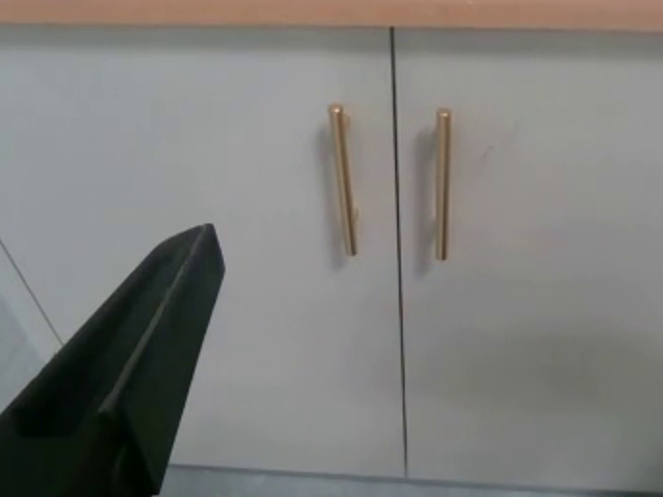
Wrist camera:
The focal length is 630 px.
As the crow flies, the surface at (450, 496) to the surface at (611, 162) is 0.70 meters.
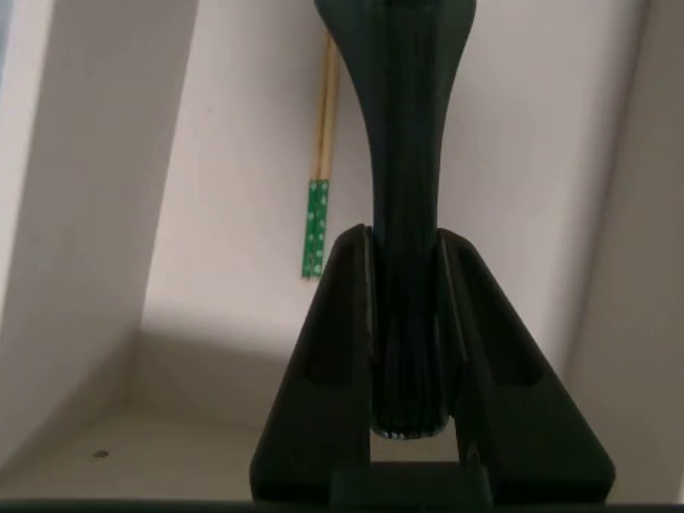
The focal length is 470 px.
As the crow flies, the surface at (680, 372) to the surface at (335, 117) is 0.28 meters.
